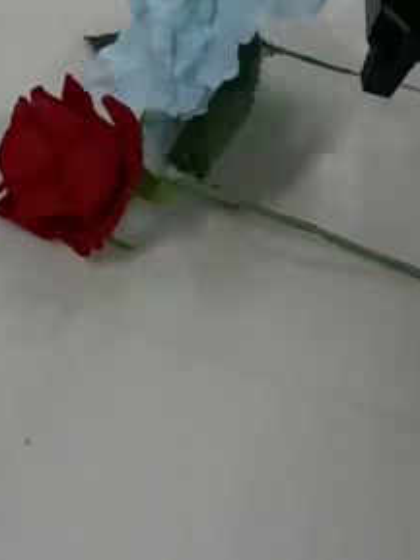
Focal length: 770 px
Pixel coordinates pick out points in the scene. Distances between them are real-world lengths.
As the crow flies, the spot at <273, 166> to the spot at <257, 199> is 3 cm.
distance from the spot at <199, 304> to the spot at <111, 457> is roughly 9 cm
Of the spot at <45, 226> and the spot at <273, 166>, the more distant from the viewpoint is the spot at <273, 166>.
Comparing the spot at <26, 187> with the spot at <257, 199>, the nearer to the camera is the spot at <26, 187>.
